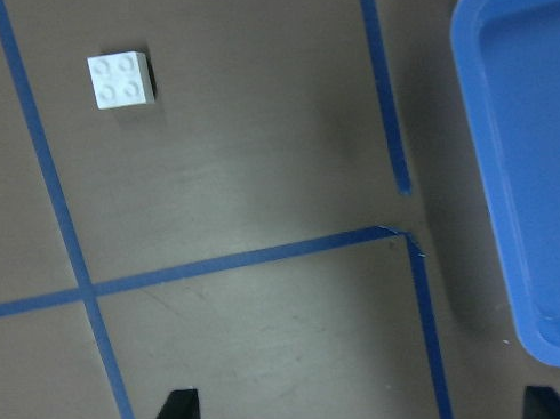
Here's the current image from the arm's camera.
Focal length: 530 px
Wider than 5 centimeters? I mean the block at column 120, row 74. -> No.
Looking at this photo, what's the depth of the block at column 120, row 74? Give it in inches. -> The depth is 13.2 inches.
